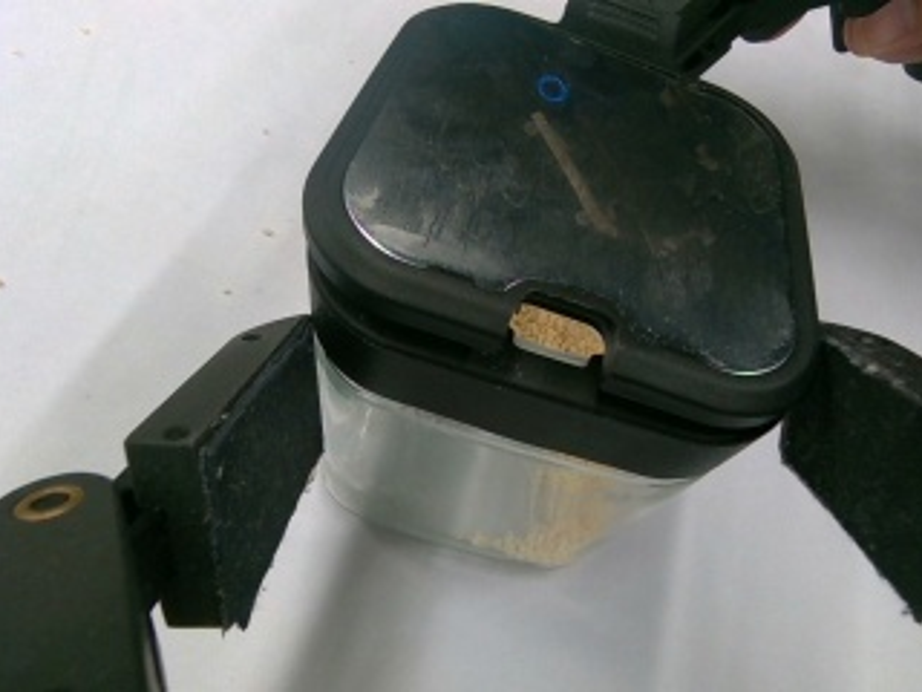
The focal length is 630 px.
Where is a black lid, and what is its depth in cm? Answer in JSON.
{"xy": [543, 177], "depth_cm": 10.3}
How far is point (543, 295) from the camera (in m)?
0.091
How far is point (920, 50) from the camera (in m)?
0.183
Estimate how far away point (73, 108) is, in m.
0.191
